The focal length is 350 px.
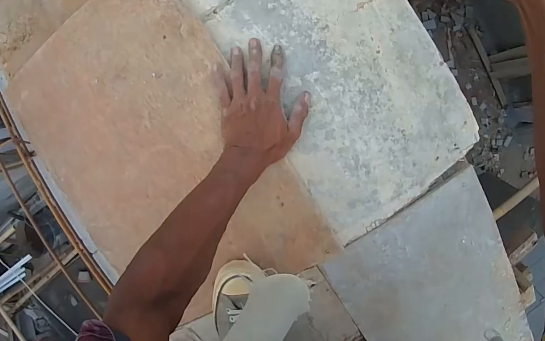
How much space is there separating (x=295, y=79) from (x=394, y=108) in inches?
5.94

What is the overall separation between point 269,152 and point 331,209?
138 millimetres

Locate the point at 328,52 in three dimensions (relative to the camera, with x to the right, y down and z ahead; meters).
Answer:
(0.080, -0.164, 0.470)

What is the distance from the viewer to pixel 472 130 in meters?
0.488

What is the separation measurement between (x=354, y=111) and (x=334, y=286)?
11.07 inches

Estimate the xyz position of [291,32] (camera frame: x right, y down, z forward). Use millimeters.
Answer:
(28, -193, 466)

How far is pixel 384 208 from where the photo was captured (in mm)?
520

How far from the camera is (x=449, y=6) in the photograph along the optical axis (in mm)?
4050

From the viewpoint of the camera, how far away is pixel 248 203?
525mm

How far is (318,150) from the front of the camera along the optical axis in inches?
19.83

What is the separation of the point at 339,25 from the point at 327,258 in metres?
0.349

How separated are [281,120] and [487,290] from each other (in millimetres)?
498

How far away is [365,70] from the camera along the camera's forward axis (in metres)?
0.475

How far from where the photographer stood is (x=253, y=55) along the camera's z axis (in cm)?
45.5

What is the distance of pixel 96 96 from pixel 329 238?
16.55 inches

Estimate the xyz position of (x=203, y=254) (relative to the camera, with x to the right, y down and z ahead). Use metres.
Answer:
(-0.073, 0.091, 0.366)

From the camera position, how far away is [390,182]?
510mm

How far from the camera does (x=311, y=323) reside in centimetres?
56.9
